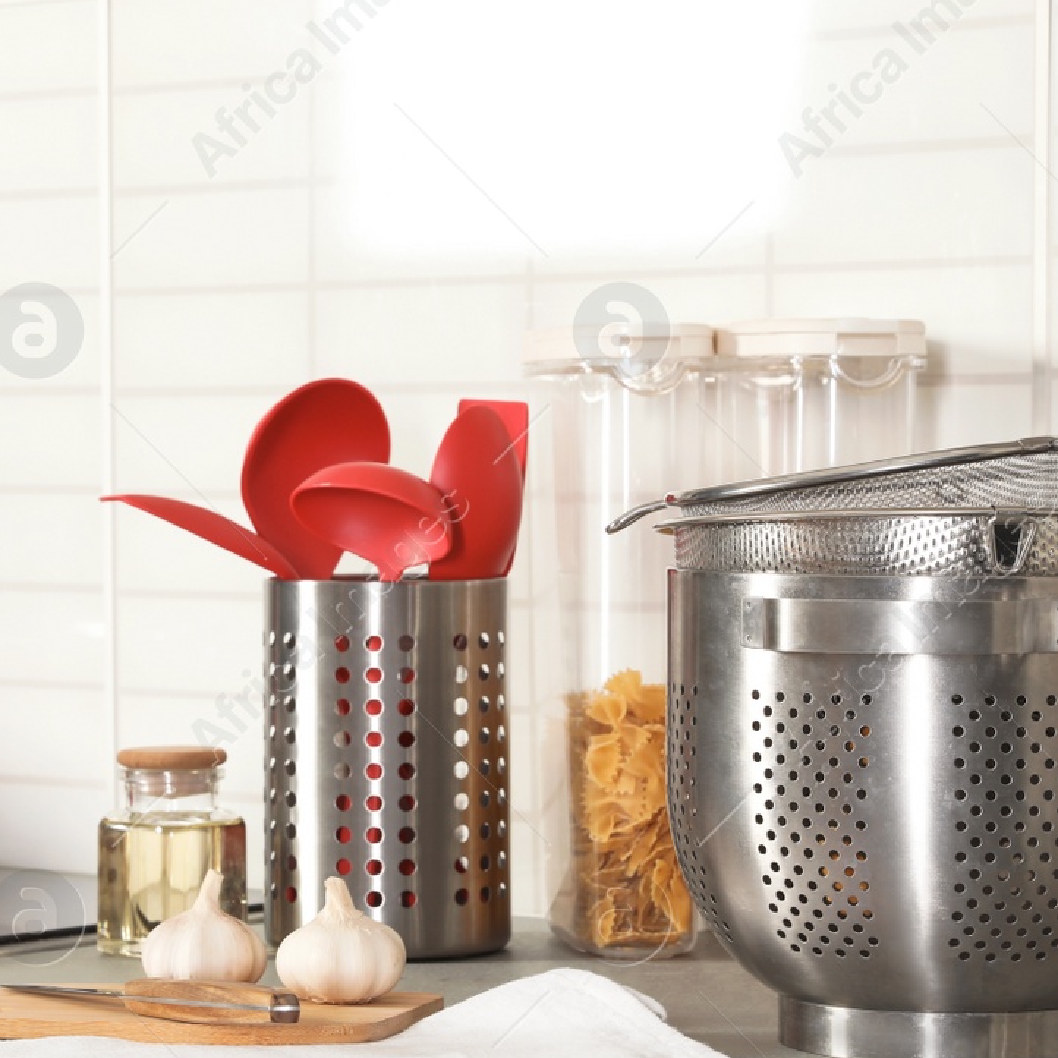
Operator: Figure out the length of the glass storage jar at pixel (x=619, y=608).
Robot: 0.32m
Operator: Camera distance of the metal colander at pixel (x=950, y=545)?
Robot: 1.54m
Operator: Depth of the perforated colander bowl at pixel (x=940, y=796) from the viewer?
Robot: 1.53m
